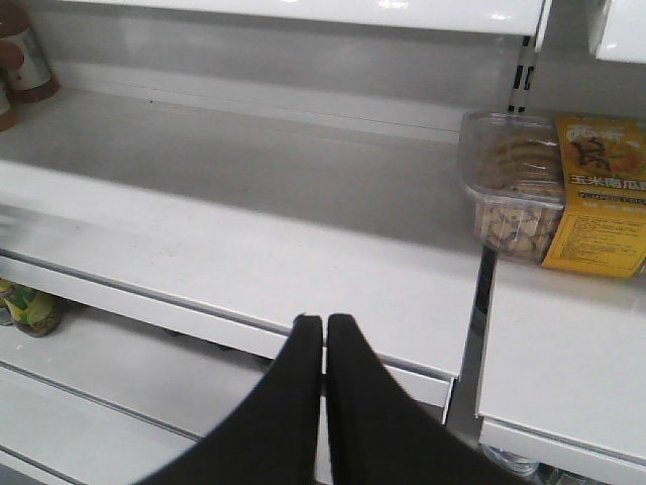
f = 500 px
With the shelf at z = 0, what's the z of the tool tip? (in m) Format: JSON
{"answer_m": 0.243}
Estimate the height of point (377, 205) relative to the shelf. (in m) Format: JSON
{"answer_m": 0.000}
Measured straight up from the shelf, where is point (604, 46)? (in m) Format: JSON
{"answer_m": 0.272}
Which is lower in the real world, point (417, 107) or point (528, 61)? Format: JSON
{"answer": "point (417, 107)"}
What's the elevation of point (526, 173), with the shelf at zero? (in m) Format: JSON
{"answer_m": 0.087}
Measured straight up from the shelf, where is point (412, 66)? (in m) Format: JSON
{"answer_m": 0.098}
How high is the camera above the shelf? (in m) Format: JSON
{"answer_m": 0.342}
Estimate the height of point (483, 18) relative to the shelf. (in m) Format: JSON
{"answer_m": 0.271}
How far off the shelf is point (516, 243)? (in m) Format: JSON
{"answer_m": 0.026}
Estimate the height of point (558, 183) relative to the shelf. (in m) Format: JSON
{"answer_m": 0.090}
